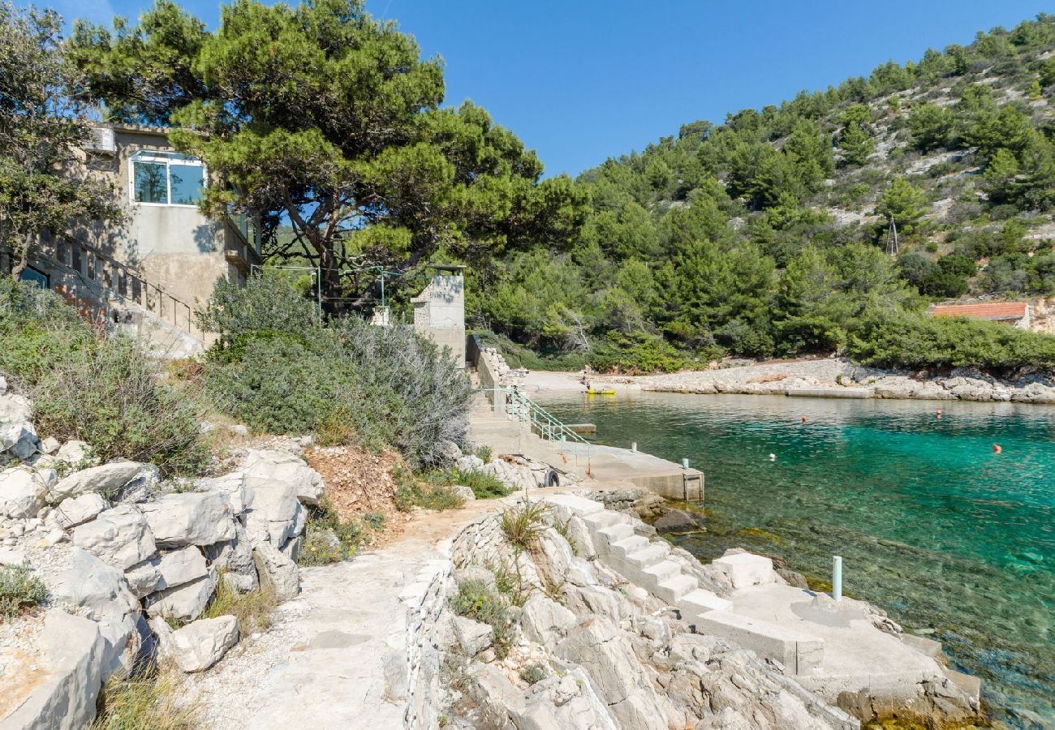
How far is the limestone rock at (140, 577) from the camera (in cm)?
404.5
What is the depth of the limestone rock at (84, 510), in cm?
411.3
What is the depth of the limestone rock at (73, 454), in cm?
488.7
